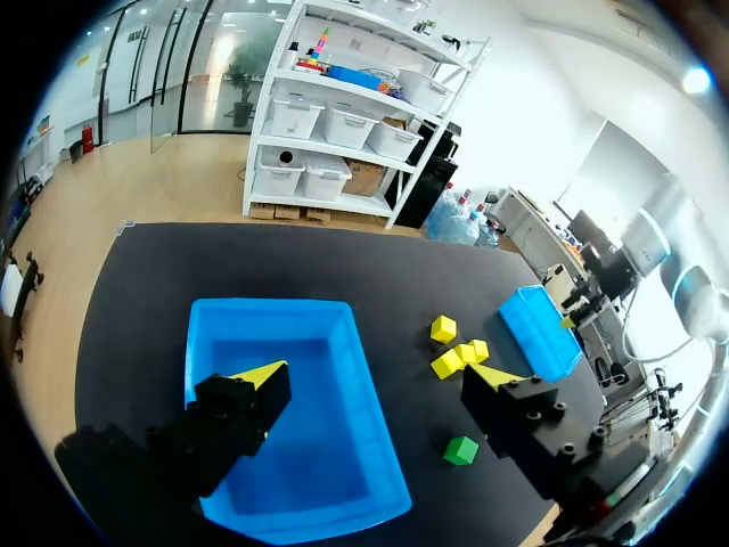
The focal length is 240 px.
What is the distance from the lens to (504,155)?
7.052 ft

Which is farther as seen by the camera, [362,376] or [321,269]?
[321,269]

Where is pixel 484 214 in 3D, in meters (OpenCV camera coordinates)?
(1.010, -0.590, 2.007)

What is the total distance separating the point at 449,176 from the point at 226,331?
1.860 meters

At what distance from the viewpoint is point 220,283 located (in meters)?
0.280

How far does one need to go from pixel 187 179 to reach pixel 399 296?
197.7 cm

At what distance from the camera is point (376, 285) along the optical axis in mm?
400

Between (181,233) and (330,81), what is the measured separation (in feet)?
3.803

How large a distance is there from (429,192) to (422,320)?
1625 millimetres

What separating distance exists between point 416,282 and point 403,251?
8.2 centimetres

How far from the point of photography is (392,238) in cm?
51.4

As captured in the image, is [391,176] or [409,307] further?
[391,176]

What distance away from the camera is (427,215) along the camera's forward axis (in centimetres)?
203.5

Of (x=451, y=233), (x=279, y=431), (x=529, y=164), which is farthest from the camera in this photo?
(x=529, y=164)

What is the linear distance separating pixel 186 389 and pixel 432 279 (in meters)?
0.442

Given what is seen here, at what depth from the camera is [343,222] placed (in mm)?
1708

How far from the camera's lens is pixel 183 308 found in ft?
0.765

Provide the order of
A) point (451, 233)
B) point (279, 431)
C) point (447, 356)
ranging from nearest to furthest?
point (279, 431)
point (447, 356)
point (451, 233)

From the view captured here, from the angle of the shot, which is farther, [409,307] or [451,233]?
[451,233]

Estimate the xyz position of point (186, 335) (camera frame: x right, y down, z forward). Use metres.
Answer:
(-0.228, 0.069, 0.217)

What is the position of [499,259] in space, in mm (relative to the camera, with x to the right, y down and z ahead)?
(405, -63, 710)

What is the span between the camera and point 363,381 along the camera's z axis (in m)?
0.217

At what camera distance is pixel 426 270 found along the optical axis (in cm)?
48.6
